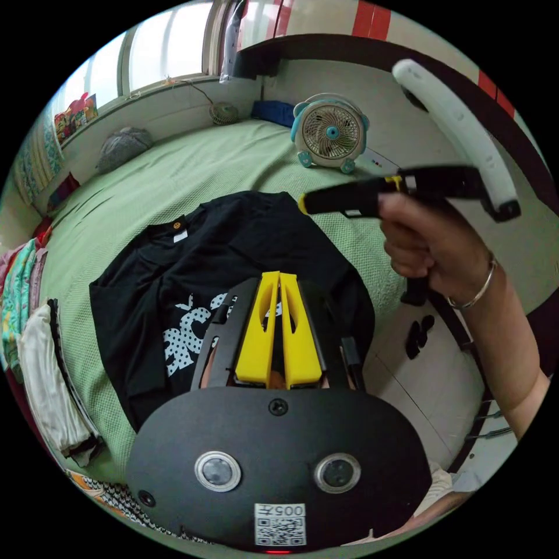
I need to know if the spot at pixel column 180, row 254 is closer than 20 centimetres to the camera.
No.
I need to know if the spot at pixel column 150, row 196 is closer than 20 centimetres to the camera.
No.
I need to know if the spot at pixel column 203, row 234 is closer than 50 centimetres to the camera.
Yes.
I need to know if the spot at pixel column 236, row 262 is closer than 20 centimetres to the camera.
No.
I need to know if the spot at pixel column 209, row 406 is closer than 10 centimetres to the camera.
Yes.
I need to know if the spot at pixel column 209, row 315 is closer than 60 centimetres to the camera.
Yes.
